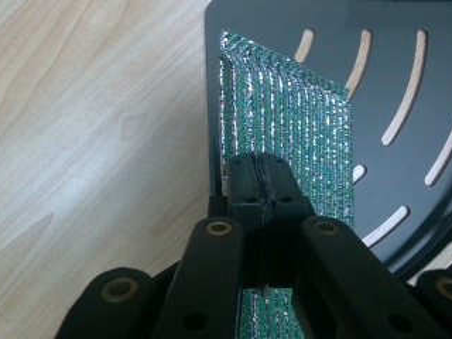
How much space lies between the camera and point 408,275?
195 mm

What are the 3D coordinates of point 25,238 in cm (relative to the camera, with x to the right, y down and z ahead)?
(-12.2, 4.2, 18.5)

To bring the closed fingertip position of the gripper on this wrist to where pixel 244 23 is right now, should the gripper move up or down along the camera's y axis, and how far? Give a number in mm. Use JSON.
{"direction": "up", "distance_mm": 103}

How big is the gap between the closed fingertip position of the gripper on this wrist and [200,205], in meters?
0.088

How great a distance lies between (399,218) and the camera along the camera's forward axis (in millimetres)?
203

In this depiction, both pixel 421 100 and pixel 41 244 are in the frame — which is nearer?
pixel 41 244

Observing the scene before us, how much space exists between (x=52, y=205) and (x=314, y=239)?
17.4 cm

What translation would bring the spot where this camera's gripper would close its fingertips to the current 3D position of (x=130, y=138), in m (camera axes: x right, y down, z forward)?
(-0.071, -0.026, 0.082)

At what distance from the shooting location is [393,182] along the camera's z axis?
0.671 ft

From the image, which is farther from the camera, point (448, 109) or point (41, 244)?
point (448, 109)

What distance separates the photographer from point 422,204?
0.671ft

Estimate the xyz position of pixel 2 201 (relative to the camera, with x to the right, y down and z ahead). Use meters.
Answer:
(-0.138, 0.020, 0.186)

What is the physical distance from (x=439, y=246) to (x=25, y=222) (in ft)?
0.860

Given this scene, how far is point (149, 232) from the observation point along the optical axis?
0.628 feet

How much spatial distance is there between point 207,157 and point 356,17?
5.58 inches

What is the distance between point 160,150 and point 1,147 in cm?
9.8

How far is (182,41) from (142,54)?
2.8 centimetres

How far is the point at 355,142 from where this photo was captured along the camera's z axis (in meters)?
0.204

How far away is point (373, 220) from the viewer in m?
0.202

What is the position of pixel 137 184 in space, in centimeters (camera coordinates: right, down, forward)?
(-5.6, 0.9, 19.3)

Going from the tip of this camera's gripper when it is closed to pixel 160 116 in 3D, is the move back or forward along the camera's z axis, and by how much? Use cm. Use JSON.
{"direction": "forward", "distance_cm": 8.4}

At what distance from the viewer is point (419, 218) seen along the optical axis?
0.203m

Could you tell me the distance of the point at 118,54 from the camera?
0.647ft

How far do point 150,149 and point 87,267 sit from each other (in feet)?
0.272
